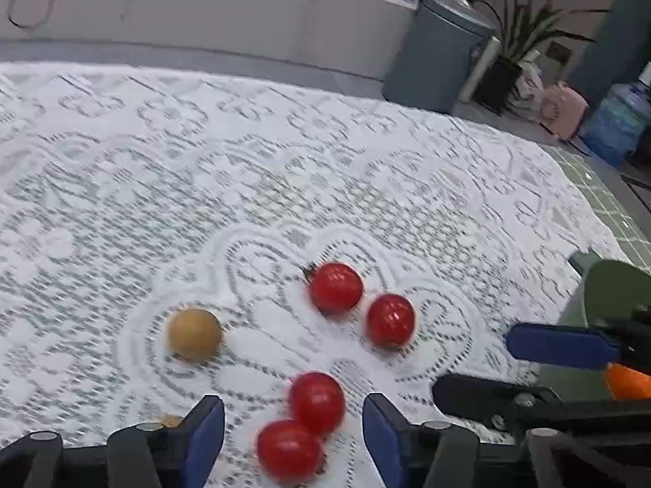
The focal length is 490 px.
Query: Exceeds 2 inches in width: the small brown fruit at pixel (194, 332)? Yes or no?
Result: no
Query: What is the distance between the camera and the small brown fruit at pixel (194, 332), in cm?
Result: 23.9 centimeters
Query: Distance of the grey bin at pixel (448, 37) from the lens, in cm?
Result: 129.9 centimeters
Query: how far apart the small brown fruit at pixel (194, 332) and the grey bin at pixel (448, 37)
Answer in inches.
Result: 56.1 inches
